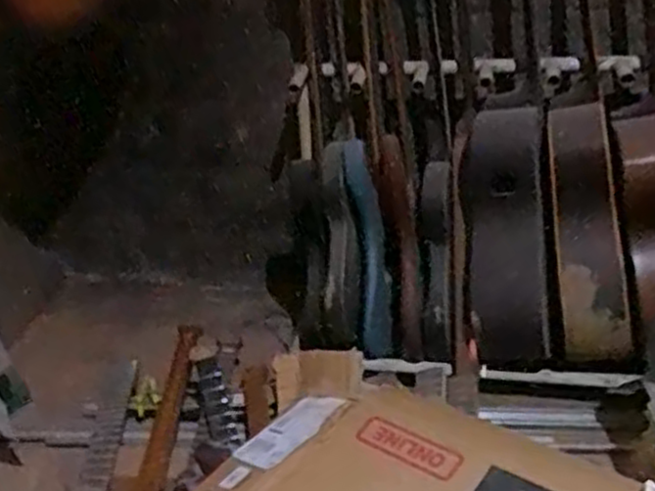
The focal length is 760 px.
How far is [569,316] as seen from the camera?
4.664ft

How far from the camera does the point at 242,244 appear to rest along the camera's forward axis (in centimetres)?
194.7

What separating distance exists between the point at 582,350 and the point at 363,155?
1.873 feet

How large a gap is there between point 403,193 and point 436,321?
0.272 metres

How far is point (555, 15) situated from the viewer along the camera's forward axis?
151.1 cm

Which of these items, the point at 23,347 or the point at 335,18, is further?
the point at 23,347

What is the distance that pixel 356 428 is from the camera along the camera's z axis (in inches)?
37.35

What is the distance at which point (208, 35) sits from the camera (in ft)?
5.718

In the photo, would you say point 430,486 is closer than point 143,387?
Yes

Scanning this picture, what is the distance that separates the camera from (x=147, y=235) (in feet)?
6.572

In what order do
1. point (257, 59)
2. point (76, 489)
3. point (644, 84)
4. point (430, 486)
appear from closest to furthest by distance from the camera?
1. point (430, 486)
2. point (76, 489)
3. point (644, 84)
4. point (257, 59)

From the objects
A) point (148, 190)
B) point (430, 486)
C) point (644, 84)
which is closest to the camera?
point (430, 486)

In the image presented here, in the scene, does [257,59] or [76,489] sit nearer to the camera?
[76,489]

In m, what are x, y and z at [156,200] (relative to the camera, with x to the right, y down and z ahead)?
(-0.452, -0.115, 1.982)

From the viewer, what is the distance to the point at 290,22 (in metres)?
1.683

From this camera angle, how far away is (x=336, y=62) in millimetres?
1593

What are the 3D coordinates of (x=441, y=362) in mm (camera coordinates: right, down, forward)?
(234, 245, 1584)

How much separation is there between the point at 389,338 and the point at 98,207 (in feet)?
2.874

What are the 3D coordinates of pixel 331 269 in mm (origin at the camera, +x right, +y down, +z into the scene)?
(6, 54, 1656)

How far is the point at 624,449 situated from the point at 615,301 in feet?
0.981

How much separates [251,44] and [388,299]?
0.666m

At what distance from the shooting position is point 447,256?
5.137 ft

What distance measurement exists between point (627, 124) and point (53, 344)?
56.30 inches
